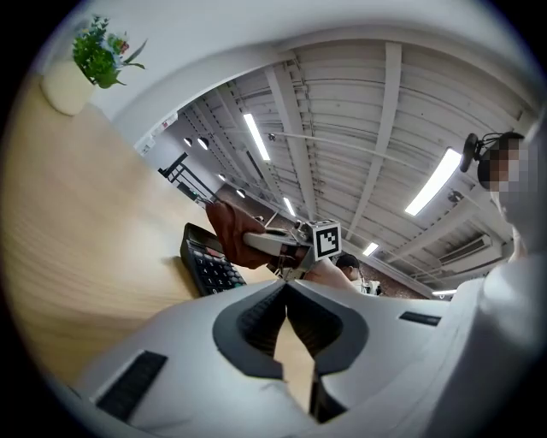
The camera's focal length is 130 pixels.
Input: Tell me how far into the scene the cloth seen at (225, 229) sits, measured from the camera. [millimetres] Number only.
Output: 217
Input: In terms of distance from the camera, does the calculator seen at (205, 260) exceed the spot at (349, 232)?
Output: no
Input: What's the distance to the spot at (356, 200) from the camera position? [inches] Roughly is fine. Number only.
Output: 122
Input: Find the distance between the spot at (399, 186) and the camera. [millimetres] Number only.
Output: 1925
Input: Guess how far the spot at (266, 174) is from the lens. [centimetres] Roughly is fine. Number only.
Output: 463
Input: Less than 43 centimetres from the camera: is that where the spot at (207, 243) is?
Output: yes
